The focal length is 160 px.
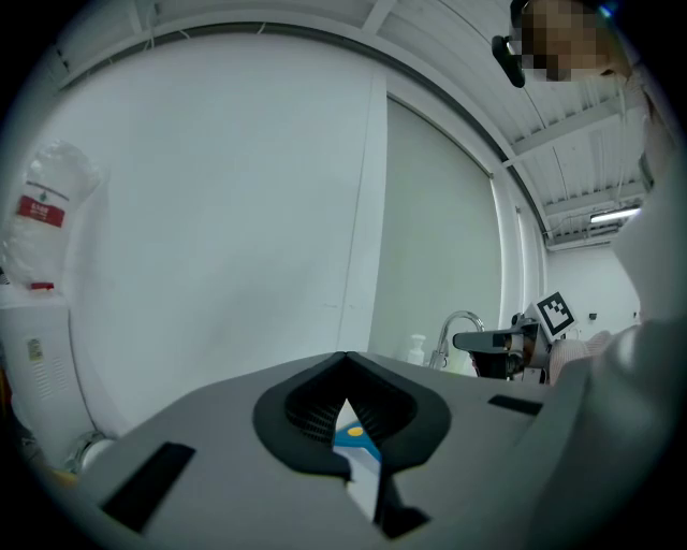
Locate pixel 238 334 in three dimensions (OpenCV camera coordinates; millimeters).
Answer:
(-252, 141, 336)

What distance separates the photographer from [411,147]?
803 mm

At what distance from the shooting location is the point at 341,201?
447mm

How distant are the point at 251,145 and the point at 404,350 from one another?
0.96m

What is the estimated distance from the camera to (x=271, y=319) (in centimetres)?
36.6

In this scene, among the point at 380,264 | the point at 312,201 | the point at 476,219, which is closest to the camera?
the point at 312,201

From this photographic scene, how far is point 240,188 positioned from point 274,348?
1.381 ft

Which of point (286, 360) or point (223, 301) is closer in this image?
point (223, 301)

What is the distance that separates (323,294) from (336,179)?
341mm

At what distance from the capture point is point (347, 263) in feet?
1.45

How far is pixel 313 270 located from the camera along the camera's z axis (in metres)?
0.41

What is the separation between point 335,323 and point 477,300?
1.09 m

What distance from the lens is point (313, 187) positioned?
42.2 centimetres

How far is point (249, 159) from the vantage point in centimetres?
36.1

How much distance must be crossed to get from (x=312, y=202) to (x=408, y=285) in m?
0.53

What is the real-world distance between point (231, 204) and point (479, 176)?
6.403ft

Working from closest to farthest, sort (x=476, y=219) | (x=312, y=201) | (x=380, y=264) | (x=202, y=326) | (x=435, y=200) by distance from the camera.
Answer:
(x=202, y=326) < (x=312, y=201) < (x=380, y=264) < (x=435, y=200) < (x=476, y=219)

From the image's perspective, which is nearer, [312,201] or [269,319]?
[269,319]

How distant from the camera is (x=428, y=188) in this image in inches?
32.06

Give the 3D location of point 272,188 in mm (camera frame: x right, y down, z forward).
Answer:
(-192, -233, 382)

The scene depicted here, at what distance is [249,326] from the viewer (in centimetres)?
34.6

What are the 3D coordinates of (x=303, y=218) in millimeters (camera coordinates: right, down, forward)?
(-108, -151, 407)

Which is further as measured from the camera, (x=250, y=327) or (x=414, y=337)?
(x=414, y=337)
